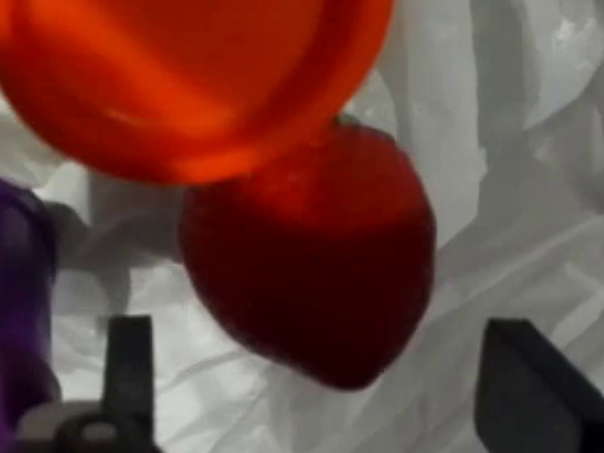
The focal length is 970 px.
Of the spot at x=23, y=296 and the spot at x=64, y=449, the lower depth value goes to the spot at x=64, y=449.
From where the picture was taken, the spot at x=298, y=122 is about one hundred twenty-eight millimetres away.
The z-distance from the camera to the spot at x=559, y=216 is one hundred ninety-nine millimetres.
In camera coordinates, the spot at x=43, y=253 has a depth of one hundred eighty-two millimetres.
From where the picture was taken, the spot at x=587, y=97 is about one hundred eighty-three millimetres away.
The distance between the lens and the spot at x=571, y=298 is two hundred ten millimetres.
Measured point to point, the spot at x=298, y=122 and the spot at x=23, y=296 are sixty-nine millimetres apart.
